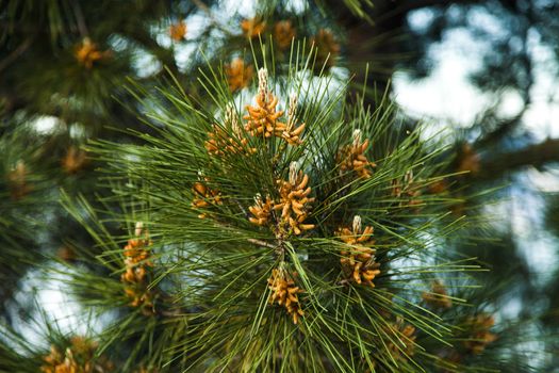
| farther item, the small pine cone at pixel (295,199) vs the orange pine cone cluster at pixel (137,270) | The orange pine cone cluster. |
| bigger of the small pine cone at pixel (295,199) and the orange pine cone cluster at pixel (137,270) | The orange pine cone cluster. |
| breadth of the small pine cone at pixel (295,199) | 2.6cm. |
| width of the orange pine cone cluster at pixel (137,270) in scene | 2.1cm. |
